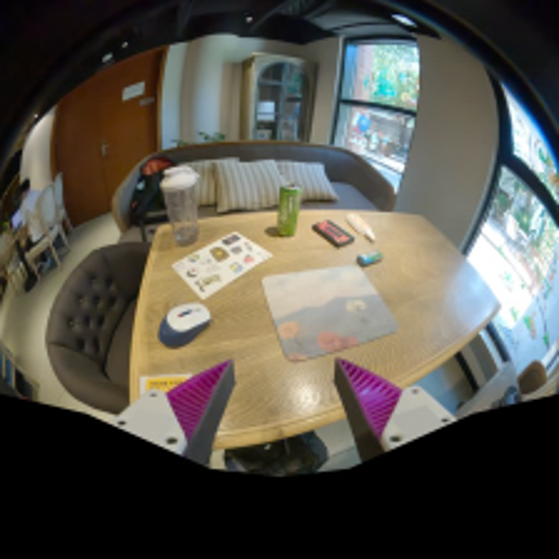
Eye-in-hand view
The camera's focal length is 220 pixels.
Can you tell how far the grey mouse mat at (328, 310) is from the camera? About 44.2 centimeters from the camera.
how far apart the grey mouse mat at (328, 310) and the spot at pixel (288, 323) Roughly 9.1 centimeters.
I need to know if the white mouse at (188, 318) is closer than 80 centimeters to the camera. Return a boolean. true
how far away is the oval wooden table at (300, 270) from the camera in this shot 52.6 centimeters or so.
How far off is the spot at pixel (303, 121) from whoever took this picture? The camera is 237.7 centimeters from the spot at pixel (303, 121).
